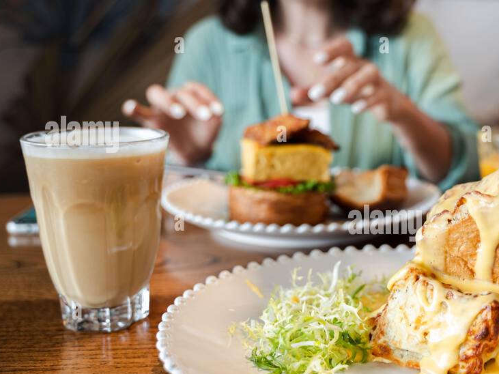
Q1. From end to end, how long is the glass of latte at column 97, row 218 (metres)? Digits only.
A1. 0.13

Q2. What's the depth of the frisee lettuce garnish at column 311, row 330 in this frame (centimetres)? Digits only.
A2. 57

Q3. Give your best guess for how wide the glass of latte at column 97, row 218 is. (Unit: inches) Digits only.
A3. 3

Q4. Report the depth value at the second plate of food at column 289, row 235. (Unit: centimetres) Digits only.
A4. 81

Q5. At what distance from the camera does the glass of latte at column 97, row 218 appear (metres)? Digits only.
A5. 0.61

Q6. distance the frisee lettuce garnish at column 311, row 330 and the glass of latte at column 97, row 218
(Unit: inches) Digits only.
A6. 6

